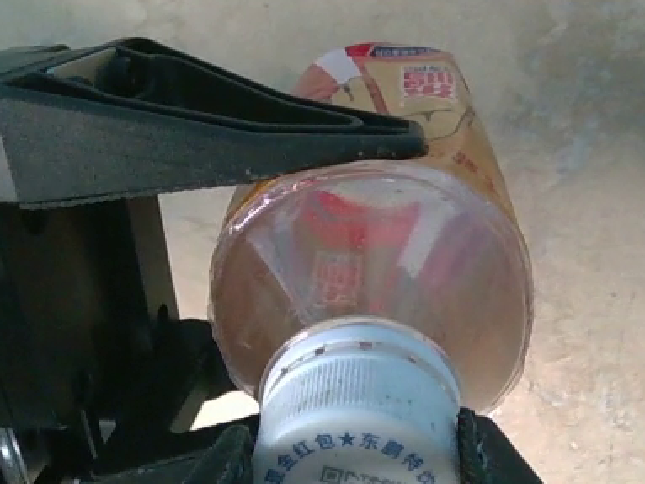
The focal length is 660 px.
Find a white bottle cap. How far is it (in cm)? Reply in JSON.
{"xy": [359, 479], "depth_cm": 8.5}
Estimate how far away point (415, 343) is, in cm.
9.6
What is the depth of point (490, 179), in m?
0.135
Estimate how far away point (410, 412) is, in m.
0.084
